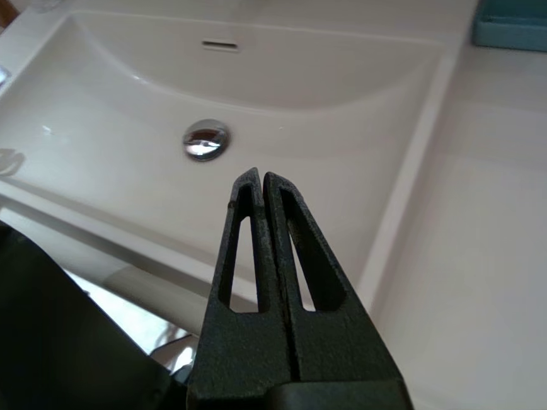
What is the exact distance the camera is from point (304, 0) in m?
0.522

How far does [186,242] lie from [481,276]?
0.317 metres

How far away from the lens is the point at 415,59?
1.464 ft

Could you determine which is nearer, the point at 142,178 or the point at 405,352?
the point at 405,352

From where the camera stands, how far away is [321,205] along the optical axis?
1.531ft

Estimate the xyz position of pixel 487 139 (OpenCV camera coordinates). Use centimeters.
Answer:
(21.5, -6.6, 42.4)

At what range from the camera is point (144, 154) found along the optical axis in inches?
23.62

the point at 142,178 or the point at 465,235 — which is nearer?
the point at 465,235

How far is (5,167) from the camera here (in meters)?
0.575

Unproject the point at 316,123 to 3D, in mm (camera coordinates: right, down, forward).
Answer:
(56, -107, 538)

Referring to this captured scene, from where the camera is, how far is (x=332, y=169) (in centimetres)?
48.9

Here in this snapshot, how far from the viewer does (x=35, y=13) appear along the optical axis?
80.5 centimetres

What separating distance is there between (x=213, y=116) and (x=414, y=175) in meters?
0.340

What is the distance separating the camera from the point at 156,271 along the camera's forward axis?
0.412 meters

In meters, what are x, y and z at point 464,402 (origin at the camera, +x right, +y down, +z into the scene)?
(0.146, 0.152, 0.320)

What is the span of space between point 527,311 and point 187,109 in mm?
510

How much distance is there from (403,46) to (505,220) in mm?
208

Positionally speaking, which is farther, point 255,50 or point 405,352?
point 255,50

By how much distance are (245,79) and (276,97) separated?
5.4cm

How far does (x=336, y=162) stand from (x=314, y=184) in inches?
1.53

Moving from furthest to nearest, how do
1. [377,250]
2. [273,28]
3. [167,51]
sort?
[167,51] → [273,28] → [377,250]

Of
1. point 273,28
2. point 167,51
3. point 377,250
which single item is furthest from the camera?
point 167,51

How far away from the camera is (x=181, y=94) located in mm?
649
